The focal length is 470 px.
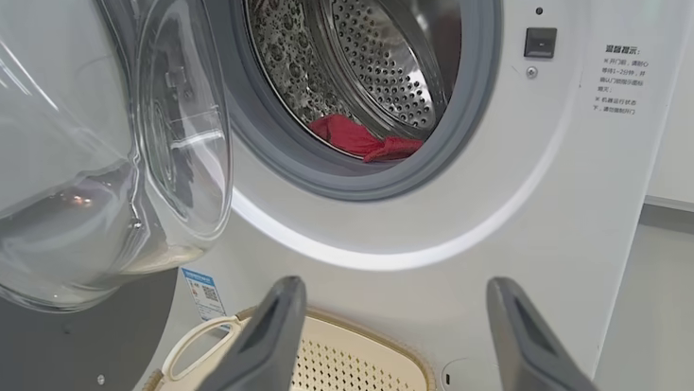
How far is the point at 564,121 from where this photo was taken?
35.5 centimetres

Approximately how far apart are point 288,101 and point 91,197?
0.36 m

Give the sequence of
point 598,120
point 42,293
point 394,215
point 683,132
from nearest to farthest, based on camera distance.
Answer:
point 42,293
point 598,120
point 394,215
point 683,132

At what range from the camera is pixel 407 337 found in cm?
51.9

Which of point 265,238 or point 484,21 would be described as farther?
point 265,238

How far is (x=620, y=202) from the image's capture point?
0.35m

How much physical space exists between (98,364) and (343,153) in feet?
1.15

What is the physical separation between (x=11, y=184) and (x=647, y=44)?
14.72 inches

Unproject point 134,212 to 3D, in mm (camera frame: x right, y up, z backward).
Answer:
(-123, -11, -278)

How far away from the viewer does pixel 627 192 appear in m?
0.34

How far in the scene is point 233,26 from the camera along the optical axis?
0.55 metres

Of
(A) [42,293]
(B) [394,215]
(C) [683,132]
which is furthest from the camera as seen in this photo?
(C) [683,132]

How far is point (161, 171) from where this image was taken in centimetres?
30.2

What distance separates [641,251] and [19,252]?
3.131 ft

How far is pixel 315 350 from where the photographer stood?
0.58 meters

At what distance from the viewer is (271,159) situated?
52.8cm

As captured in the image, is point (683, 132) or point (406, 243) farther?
point (683, 132)

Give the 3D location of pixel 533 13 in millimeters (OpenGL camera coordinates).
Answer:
(135, 129, -351)

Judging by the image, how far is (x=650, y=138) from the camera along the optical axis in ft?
1.07

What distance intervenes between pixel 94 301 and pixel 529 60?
1.132 ft

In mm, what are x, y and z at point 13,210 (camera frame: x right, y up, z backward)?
(-159, -8, -229)

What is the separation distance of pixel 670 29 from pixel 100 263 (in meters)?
0.38

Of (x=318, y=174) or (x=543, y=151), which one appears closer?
(x=543, y=151)
